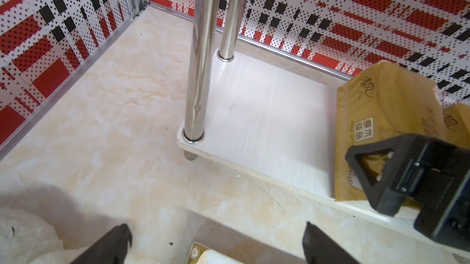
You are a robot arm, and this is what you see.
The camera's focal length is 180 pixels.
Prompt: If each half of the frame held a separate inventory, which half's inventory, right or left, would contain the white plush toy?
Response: Left.

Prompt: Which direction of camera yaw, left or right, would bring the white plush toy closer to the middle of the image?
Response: Left.

